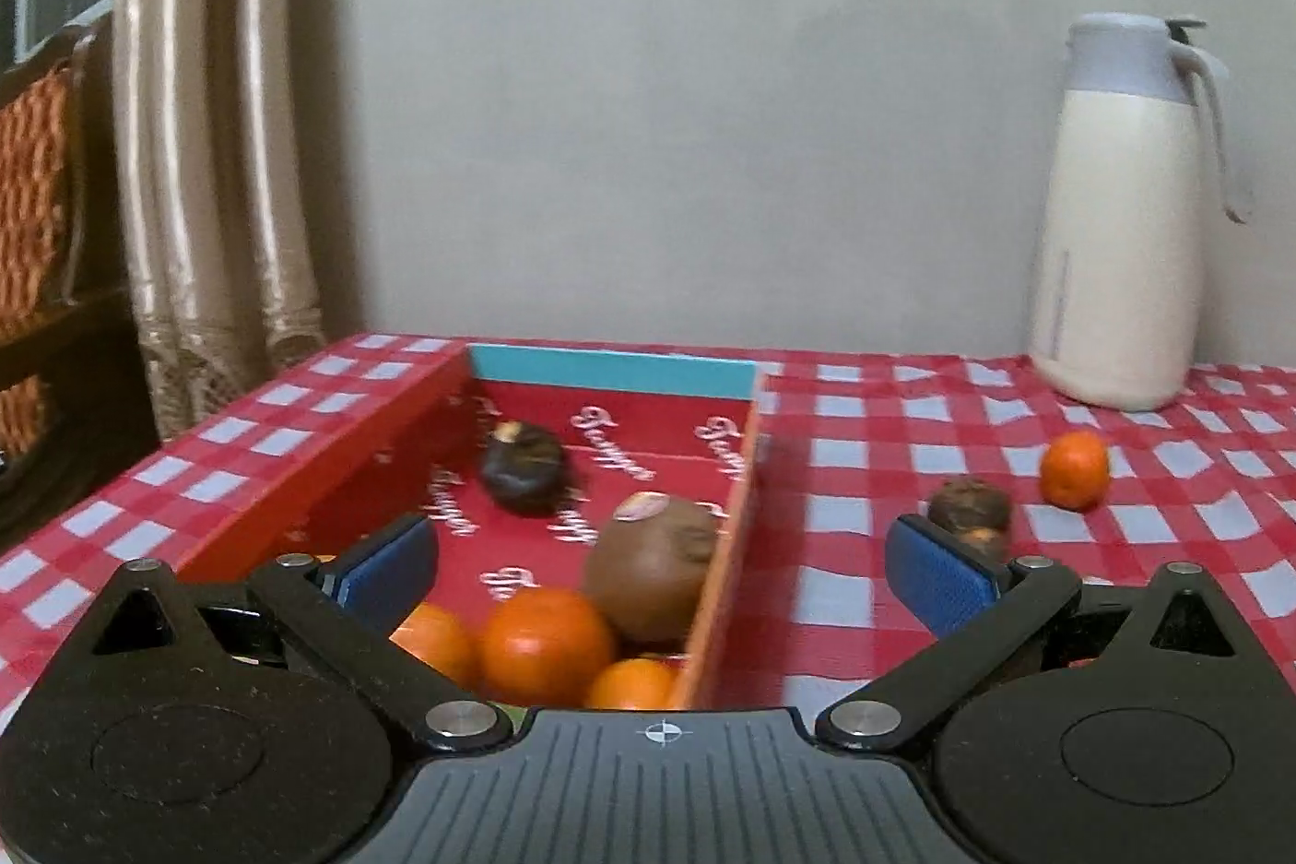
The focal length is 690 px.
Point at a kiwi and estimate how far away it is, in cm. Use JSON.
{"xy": [645, 568], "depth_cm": 21.5}
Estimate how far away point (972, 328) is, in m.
0.537
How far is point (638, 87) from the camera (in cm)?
54.0
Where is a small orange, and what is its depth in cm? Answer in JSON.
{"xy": [1076, 464], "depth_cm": 28.9}
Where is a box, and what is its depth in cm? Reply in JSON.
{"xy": [641, 422], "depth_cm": 37.1}
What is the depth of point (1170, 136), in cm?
33.3
